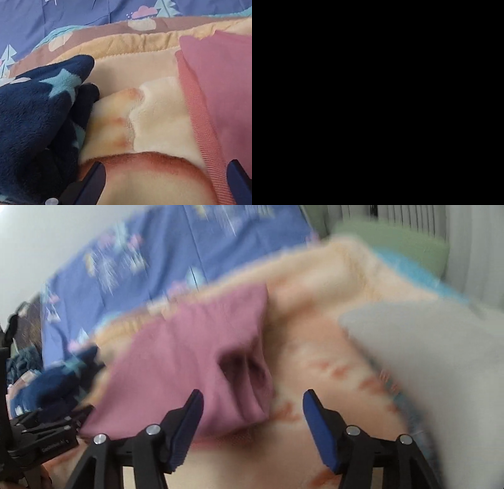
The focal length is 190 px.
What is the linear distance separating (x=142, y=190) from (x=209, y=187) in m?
0.05

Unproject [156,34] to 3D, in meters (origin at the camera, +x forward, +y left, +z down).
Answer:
(0.358, -0.055, -0.135)

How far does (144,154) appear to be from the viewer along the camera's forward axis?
17.2 cm

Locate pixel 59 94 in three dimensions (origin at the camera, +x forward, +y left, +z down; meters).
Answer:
(0.184, 0.067, -0.008)

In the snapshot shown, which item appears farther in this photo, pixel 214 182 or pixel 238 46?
pixel 238 46

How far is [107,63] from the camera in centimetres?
30.5

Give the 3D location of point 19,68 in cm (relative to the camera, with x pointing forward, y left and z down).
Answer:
(40.6, 26.1, -8.3)

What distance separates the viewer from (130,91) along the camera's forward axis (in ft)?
0.84

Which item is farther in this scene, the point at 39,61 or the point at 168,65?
the point at 39,61

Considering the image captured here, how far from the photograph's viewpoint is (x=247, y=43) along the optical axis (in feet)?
0.77

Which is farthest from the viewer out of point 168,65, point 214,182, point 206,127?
point 168,65

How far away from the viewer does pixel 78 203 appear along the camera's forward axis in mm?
76

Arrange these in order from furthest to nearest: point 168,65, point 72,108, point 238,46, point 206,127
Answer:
point 168,65 > point 238,46 > point 72,108 > point 206,127

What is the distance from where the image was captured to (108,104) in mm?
249

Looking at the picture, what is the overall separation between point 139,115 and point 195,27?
0.27 metres

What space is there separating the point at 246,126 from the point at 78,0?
2.221 ft

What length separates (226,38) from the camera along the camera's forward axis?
257 mm

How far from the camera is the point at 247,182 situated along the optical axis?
7.1cm

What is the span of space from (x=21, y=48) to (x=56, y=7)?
0.20 m

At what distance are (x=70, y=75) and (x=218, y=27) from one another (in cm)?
30.8

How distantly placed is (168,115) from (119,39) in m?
0.18

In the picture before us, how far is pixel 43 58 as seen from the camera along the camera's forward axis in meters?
0.40

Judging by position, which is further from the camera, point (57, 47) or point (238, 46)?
point (57, 47)
